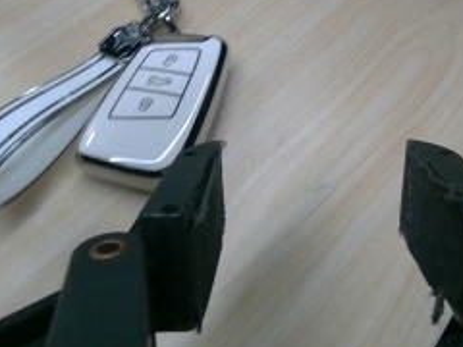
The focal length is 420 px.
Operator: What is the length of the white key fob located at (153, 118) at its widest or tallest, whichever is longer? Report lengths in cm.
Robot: 6.7 cm.
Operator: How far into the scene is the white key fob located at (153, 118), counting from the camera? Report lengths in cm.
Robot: 14.6 cm.
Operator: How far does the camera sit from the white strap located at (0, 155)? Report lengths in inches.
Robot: 5.2 in.
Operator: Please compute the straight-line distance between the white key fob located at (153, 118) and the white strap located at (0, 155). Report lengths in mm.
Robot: 48 mm.
